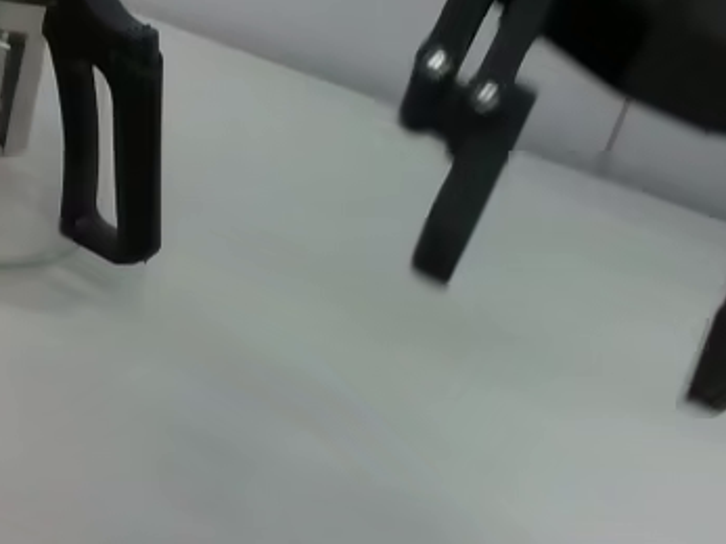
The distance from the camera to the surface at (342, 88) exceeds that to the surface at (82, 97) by 39.1 centimeters.
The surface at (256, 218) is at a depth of 62.3 centimeters.
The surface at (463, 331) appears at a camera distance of 57.4 centimeters.
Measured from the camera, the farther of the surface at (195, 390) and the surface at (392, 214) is the surface at (392, 214).
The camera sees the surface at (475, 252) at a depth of 66.6 centimeters.
